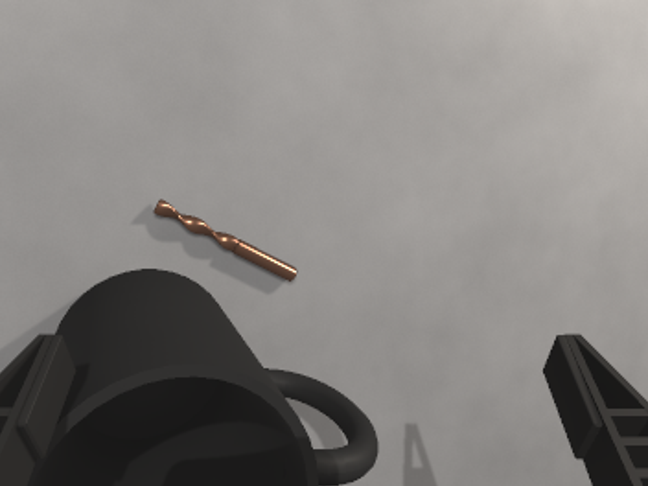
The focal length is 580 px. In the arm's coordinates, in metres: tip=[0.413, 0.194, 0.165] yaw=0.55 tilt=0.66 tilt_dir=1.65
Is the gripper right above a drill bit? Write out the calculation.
Drill bit: pixel (229, 242)
Where the gripper would land if it went straight down: (209, 250)
Gap right in the picture ≈ 0.007 m
Gap up in the picture ≈ 0.004 m
Picture right, in the arm's axes = (cos(yaw), sin(yaw)) = (cos(0.55), sin(0.55)) = (0.853, 0.523)
Picture up, in the arm's axes = (-sin(yaw), cos(yaw)) = (-0.523, 0.853)
Move = gap right × picture right + gap up × picture up = 0.007 × (0.853, 0.523) + 0.004 × (-0.523, 0.853) = (0.004, 0.007) m
New position = tip + move = (0.413, 0.194) + (0.004, 0.007) = (0.417, 0.201) m
Distance to move = √(0.004² + 0.007²) = 0.008 m
Lined up (within 0.02 m)? 0.008 < 0.02, so yes
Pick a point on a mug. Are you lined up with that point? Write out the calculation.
Mug: pixel (172, 466)
Where the gripper would land if it went straight down: (209, 250)
Gap right in the picture ≈ -0.021 m
Gap up in the picture ≈ -0.074 m
Picture right, in the arm's axes = (cos(yaw), sin(yaw)) = (cos(0.55), sin(0.55)) = (0.853, 0.523)
Picture up, in the arm's axes = (-sin(yaw), cos(yaw)) = (-0.523, 0.853)
Move = gap right × picture right + gap up × picture up = -0.021 × (0.853, 0.523) + (-0.074) × (-0.523, 0.853) = (0.021, -0.074) m
New position = tip + move = (0.413, 0.194) + (0.021, -0.074) = (0.434, 0.120) m
Distance to move = √(0.021² + (-0.074)²) = 0.077 m
Lined up (within 0.02 m)? 0.077 ≥ 0.02, so no
